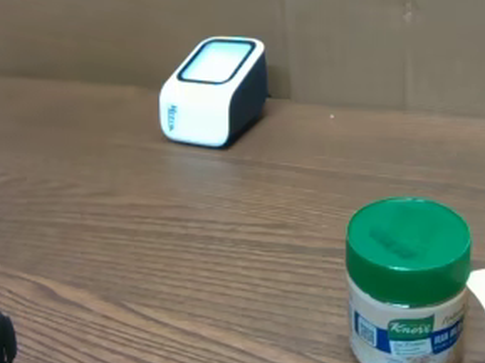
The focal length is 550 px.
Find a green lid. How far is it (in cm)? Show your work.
Position in the image: (408, 236)
Endpoints: (348, 248), (469, 256)
Size in pixels = √((469 - 348)² + (256 - 248)²) = 121 px
Actual size ≈ 6.0 cm
Depth = focal length × actual size / size in pixels = 550 × 6.0 / 121 = 27.3 cm
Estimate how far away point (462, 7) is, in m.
0.568
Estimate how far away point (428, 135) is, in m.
0.577
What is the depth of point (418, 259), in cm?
26.9
